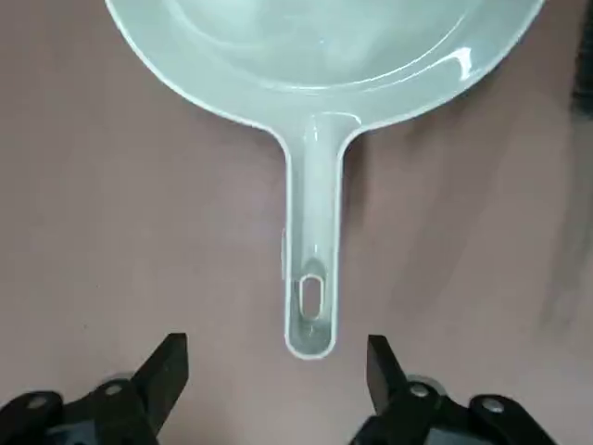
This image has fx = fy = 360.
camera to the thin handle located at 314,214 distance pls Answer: The camera is 0.197 m from the thin handle located at 314,214.
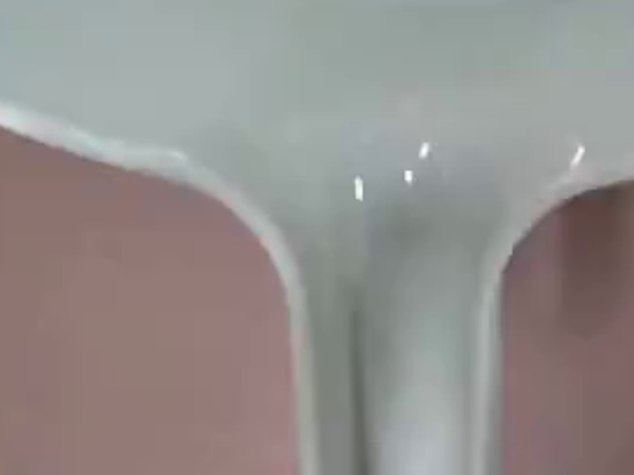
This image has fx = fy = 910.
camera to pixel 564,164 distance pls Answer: The camera is 0.122 m from pixel 564,164.
